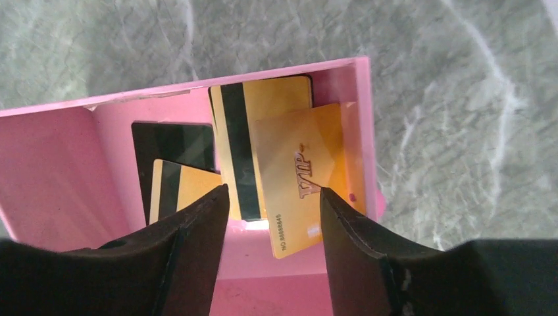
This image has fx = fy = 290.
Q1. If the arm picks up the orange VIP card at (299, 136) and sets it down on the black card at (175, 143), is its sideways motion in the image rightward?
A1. no

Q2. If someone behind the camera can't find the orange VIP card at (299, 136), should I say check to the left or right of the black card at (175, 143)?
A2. right

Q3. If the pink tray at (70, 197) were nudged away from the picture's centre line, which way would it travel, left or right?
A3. left

